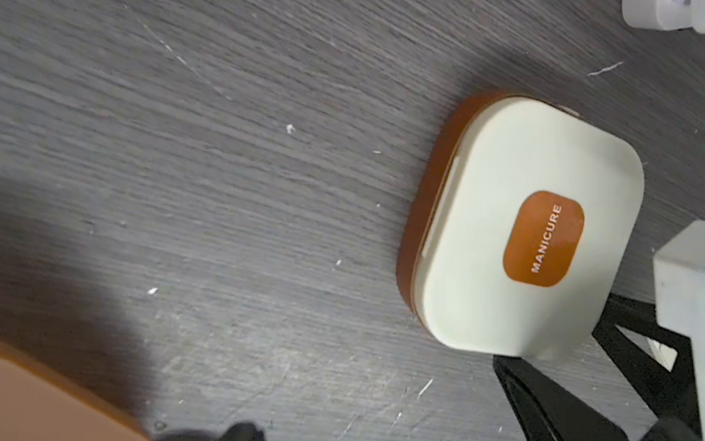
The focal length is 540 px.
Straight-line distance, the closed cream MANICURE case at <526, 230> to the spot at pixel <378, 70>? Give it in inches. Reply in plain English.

Estimated: 3.5 inches.

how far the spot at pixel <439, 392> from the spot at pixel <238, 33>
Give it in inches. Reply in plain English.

Approximately 7.1 inches.

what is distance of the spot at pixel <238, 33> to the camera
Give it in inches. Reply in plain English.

The spot at pixel <238, 33> sits about 7.5 inches away.

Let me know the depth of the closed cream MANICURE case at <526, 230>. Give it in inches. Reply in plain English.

Depth: 8.8 inches.

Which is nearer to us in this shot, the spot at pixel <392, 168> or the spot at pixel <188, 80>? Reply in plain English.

Should be the spot at pixel <188, 80>.

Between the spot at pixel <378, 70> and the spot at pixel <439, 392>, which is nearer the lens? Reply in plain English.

The spot at pixel <378, 70> is closer.

